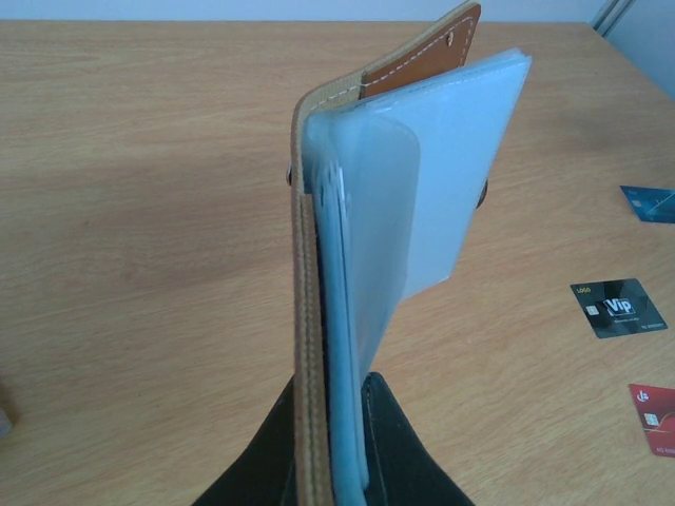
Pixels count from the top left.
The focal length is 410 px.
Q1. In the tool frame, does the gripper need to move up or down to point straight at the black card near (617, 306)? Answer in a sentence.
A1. You'd move down.

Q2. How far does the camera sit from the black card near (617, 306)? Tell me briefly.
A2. Close to 15.0 in.

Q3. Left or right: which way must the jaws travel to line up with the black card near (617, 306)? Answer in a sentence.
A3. Pretty sure it's right.

